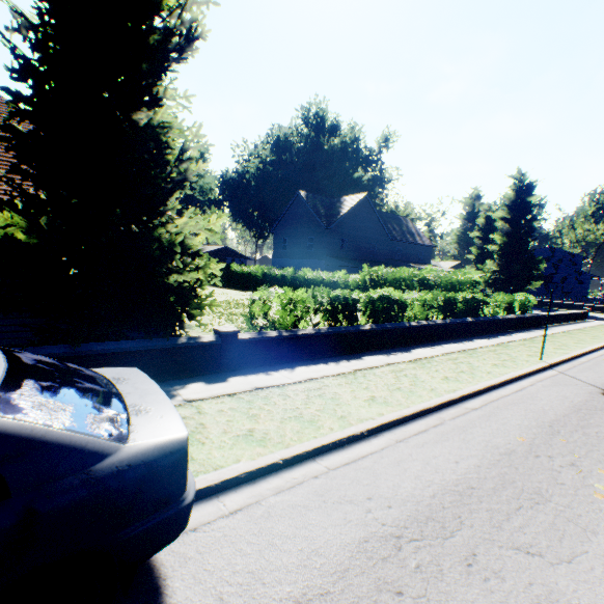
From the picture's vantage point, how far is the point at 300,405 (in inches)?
221

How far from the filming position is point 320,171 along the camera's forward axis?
54747 mm

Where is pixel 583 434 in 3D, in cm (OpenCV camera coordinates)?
(472, 222, 564)

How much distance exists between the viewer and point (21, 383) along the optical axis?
211 cm

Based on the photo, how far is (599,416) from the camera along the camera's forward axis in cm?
649

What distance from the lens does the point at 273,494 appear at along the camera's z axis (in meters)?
3.50

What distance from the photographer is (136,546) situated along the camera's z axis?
6.85ft

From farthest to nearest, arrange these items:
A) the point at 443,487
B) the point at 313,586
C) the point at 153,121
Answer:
the point at 153,121, the point at 443,487, the point at 313,586

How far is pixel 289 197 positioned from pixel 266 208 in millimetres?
4716

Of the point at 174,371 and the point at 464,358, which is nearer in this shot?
the point at 174,371

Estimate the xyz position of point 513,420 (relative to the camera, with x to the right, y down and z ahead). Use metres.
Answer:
(3.76, 2.12, 5.97)

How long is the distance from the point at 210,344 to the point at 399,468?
4.36m

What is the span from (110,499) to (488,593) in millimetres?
2893

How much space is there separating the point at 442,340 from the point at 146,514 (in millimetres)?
12240

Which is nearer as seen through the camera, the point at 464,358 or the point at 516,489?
the point at 516,489

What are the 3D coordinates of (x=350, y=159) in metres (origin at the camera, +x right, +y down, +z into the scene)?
(7.51, -22.33, 52.86)

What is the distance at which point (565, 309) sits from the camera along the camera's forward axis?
38.2 meters

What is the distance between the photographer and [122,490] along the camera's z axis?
2.01 metres

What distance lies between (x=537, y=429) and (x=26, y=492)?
686 cm

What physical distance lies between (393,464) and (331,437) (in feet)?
2.84

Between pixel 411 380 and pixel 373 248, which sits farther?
pixel 373 248

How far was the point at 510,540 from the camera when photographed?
3.14 metres

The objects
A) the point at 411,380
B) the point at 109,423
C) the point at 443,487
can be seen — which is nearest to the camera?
the point at 109,423
